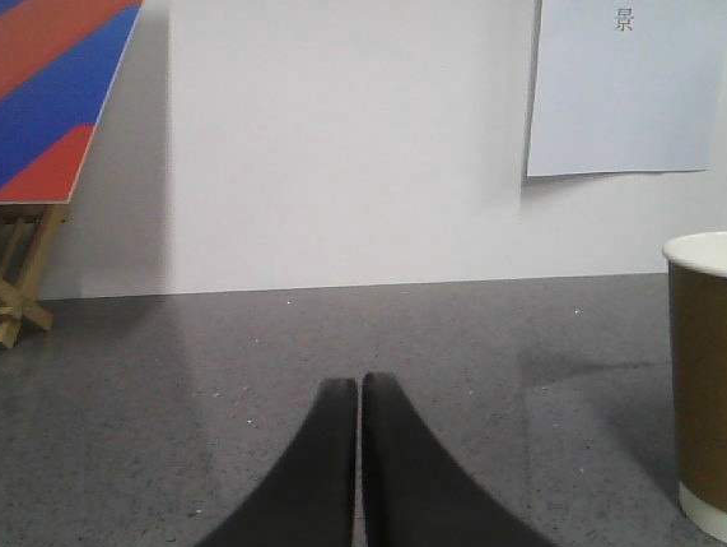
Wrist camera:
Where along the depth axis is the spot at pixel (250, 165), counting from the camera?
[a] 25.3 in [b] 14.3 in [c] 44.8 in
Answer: [a] 25.3 in
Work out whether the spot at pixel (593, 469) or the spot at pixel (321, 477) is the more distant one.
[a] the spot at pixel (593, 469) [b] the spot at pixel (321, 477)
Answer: [a] the spot at pixel (593, 469)
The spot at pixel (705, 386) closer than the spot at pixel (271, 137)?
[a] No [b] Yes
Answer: [b] Yes
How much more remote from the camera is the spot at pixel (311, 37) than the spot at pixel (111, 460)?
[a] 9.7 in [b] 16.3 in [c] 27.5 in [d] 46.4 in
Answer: [a] 9.7 in
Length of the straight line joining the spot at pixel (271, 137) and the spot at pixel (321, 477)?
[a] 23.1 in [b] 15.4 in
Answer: [a] 23.1 in
